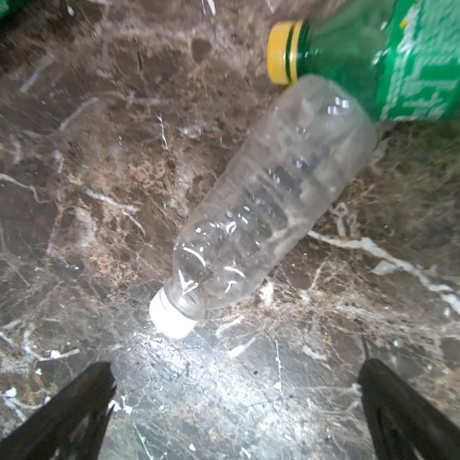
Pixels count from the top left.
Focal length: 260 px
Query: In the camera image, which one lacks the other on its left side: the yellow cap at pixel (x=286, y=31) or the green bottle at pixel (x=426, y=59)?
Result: the yellow cap
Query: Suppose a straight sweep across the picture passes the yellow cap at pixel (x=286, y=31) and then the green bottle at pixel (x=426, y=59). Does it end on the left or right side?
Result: right
